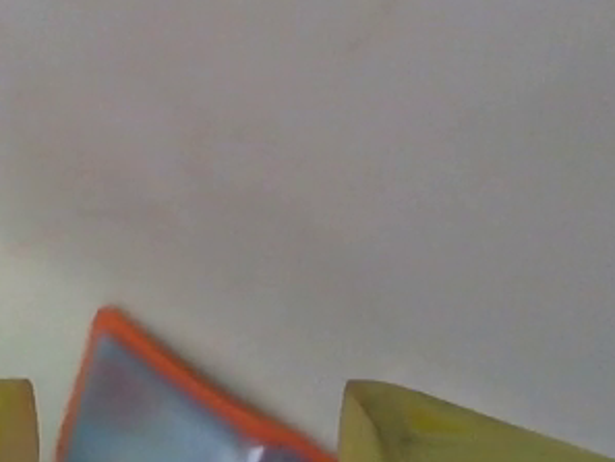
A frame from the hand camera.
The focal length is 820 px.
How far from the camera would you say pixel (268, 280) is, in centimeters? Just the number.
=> 22.5
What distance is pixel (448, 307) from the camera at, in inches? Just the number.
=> 8.0
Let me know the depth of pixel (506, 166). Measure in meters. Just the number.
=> 0.187
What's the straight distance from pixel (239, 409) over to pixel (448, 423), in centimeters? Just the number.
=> 16.1
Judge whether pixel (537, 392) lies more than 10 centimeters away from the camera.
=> Yes.
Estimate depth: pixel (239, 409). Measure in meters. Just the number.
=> 0.239
